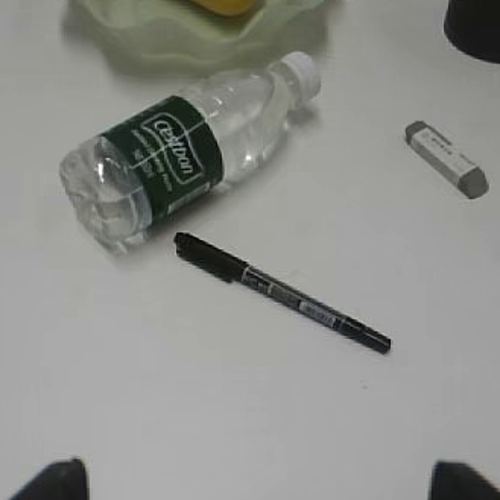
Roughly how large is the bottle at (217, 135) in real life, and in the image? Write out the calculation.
Actual span ≈ 17.5 cm
Endpoints: (76, 212), (319, 81)
Apparent span = √((319 - 76)² + (212 - 81)²) = 276 px
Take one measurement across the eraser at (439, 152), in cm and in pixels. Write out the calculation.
Actual span ≈ 6.5 cm
Endpoints: (409, 126), (485, 192)
Apparent span = √((485 - 409)² + (192 - 126)²) = 101 px
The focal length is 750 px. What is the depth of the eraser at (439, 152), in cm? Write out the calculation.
Distance from the camera = focal length × actual span / apparent span = 750 × 6.5 / 101 = 48.3 cm
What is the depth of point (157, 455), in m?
0.372
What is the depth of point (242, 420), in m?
0.382
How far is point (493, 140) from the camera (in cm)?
49.3
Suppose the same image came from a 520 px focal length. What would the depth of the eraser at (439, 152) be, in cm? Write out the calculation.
Distance from the camera = focal length × actual span / apparent span = 520 × 6.5 / 101 = 33.5 cm
